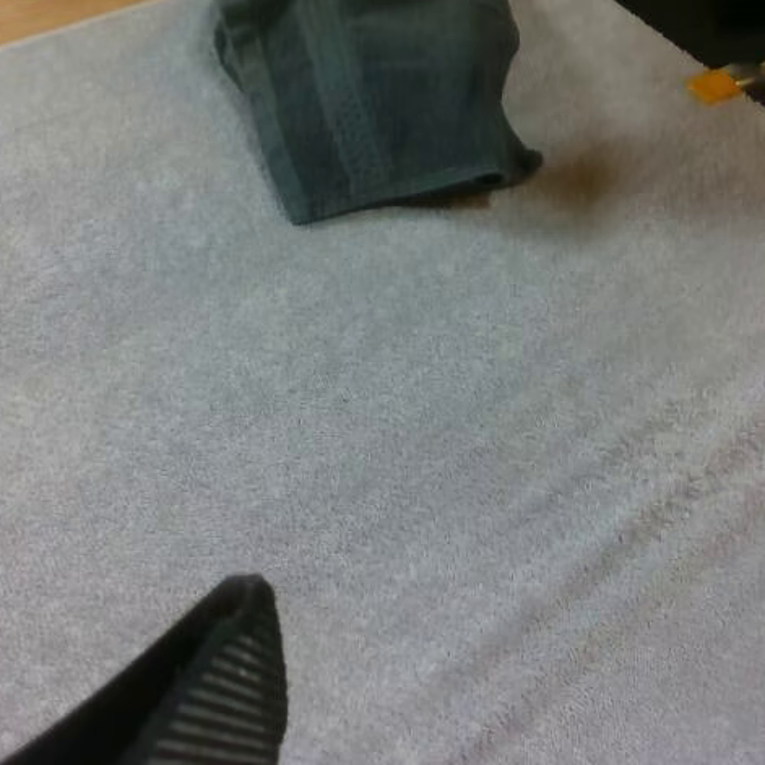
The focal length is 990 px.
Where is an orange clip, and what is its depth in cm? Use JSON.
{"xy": [757, 75], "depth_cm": 74.6}
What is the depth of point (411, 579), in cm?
44.6
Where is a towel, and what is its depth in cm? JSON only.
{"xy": [374, 91], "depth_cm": 57.3}
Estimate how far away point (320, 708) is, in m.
0.405
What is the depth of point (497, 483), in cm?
48.4
